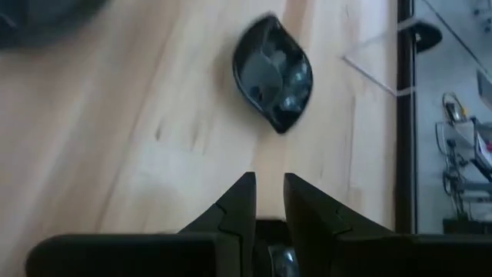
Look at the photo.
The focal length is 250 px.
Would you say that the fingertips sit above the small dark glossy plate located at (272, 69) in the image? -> no
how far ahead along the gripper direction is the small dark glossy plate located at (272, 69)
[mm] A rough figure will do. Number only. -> 137
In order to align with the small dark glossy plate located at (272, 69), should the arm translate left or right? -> right
